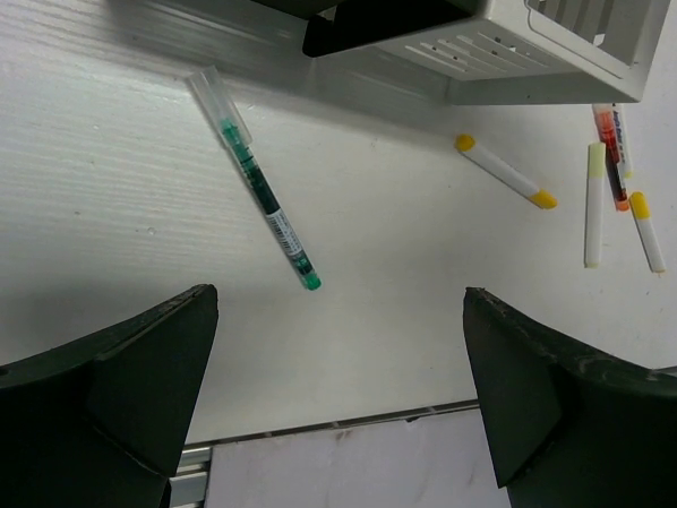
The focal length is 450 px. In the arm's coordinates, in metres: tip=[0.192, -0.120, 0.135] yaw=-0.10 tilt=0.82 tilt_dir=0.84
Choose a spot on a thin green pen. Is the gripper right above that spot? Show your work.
Thin green pen: pixel (207, 84)
Going straight down, the gripper lands at: (228, 229)
Offset right in the image ≈ -0.008 m
Offset up in the image ≈ 0.077 m
Image right, in the arm's axes = (cos(yaw), sin(yaw)) = (cos(-0.10), sin(-0.10)) = (0.995, -0.100)
Image up, in the arm's axes = (-sin(yaw), cos(yaw)) = (0.100, 0.995)
Move = offset right × image right + offset up × image up = -0.008 × (0.995, -0.100) + 0.077 × (0.100, 0.995) = (0.000, 0.077) m
New position = tip + move = (0.192, -0.120) + (0.000, 0.077) = (0.192, -0.043) m
Length of the move = √(0.000² + 0.077²) = 0.077 m
Lined up (within 0.02 m)? 0.077 ≥ 0.02, so no
